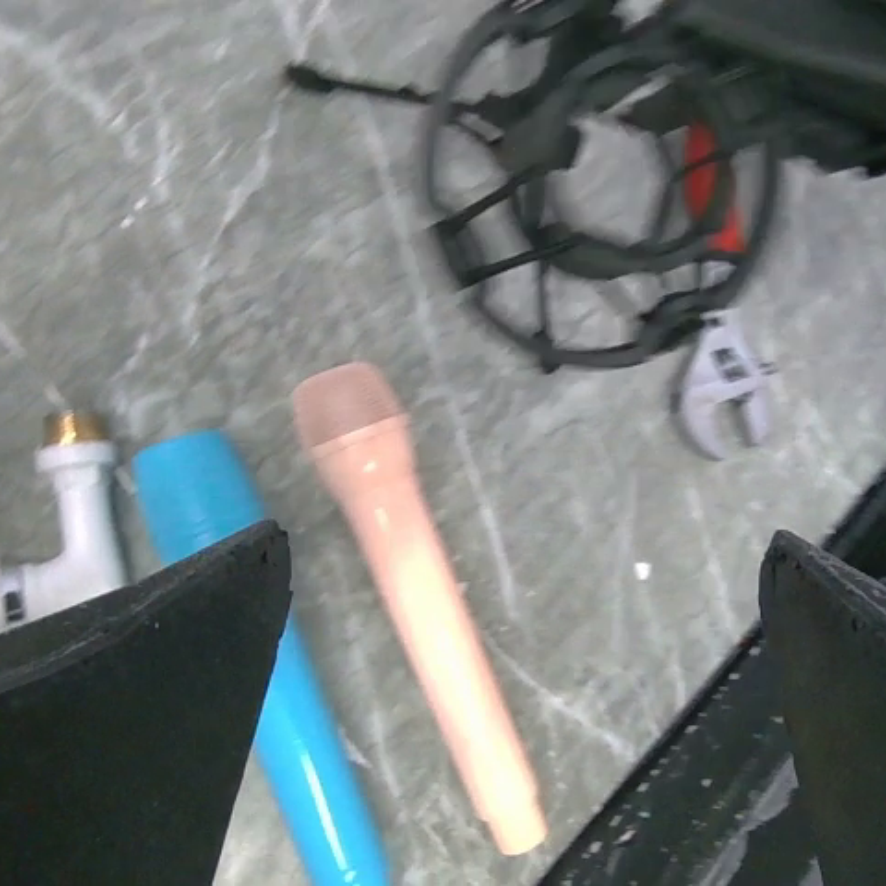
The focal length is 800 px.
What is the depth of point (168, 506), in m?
0.304
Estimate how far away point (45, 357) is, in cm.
33.0
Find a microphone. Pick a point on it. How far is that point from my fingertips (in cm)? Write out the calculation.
Where the fingertips would meet: pixel (524, 542), depth ≈ 14.9 cm
Microphone: pixel (349, 416), depth ≈ 33.7 cm
Forward = object depth - fingertip depth = 33.7 - 14.9 = 18.8 cm
Right of the fingertips ≈ -8.2 cm
Down from the fingertips ≈ -3.1 cm
Straight-line distance = √(forward² + right² + down²) = √(18.8² + (-8.2)² + (-3.1)²) = 20.7 cm
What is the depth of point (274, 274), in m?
0.378
